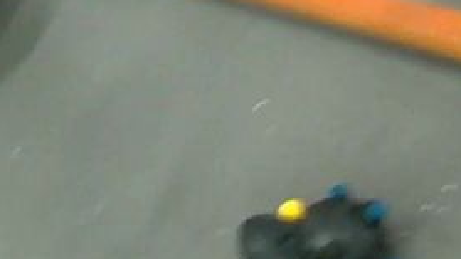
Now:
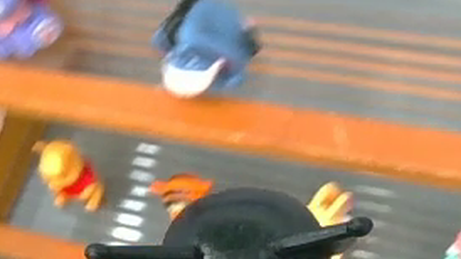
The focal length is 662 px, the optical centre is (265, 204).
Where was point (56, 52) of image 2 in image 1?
out of view
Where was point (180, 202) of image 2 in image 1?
out of view
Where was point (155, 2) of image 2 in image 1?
out of view
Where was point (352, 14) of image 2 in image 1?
out of view
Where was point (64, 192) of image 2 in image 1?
out of view
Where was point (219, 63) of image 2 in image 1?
out of view
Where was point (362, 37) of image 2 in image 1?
out of view
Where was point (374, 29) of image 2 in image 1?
out of view
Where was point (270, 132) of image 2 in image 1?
out of view
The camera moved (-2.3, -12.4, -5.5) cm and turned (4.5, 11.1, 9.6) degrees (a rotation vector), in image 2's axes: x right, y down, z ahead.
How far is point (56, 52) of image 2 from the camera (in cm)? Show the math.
Match in image 1: out of view, so can't triangulate
Depth by eye: about 29.7 cm
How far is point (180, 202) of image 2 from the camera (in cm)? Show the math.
Match in image 1: out of view, so can't triangulate
Depth by eye: about 35.6 cm
